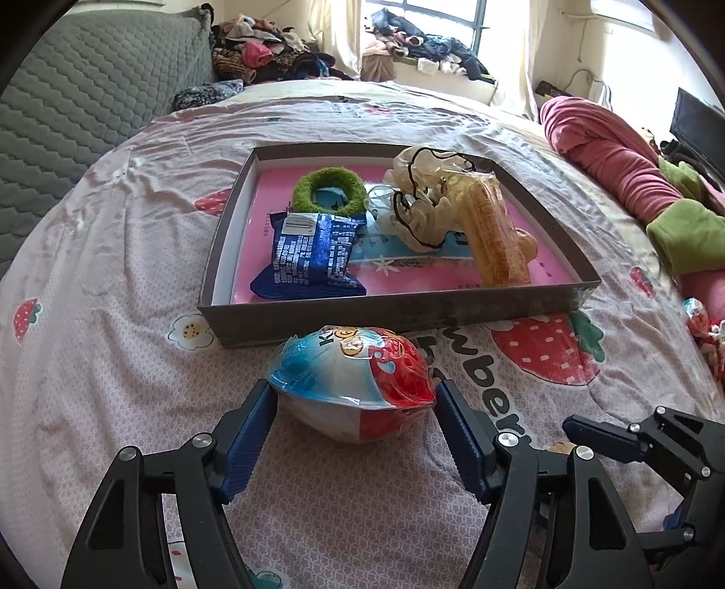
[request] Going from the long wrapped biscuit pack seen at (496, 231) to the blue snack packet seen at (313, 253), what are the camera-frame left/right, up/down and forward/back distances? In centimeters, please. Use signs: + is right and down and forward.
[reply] [-11.6, +1.7, +0.5]
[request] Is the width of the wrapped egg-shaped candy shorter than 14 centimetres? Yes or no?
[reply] Yes.
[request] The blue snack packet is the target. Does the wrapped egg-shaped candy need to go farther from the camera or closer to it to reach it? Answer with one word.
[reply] farther
